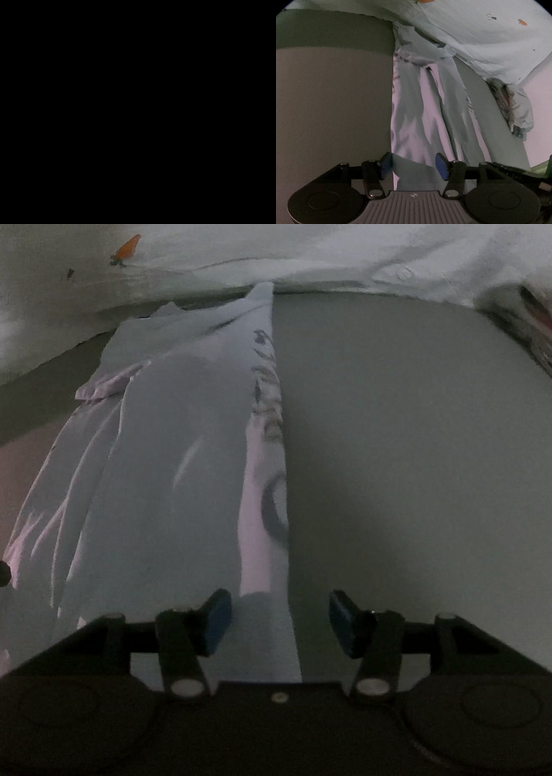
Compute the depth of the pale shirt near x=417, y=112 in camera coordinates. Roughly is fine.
23 centimeters
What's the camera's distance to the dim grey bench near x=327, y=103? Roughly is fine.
16 centimeters
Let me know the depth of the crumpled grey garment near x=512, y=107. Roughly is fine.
61 centimeters
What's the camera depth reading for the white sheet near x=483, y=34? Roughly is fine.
45 centimeters
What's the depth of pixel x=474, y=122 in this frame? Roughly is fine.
33 centimeters
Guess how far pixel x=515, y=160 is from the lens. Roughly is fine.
49 centimeters
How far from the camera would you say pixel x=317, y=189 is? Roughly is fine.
5 centimeters
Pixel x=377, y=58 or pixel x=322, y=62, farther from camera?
pixel x=377, y=58
